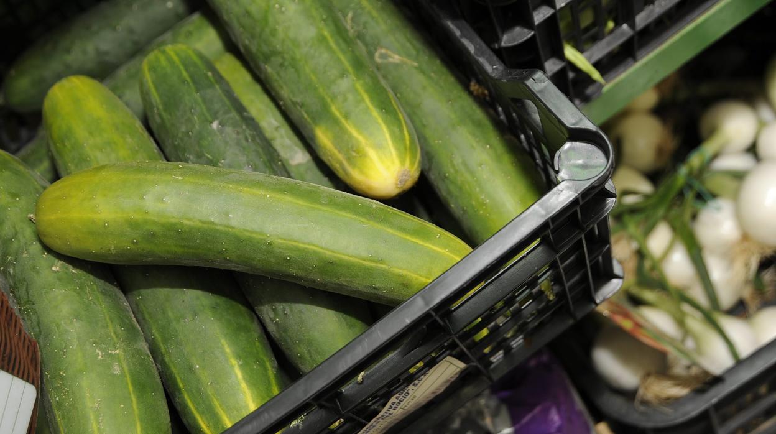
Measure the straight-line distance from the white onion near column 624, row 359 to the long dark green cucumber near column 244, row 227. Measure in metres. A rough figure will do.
approx. 0.30 metres
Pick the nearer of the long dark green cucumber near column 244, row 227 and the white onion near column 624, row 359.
the long dark green cucumber
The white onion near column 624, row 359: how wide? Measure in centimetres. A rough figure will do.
approx. 5 centimetres
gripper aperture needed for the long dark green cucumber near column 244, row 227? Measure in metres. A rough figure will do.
approx. 0.05 metres
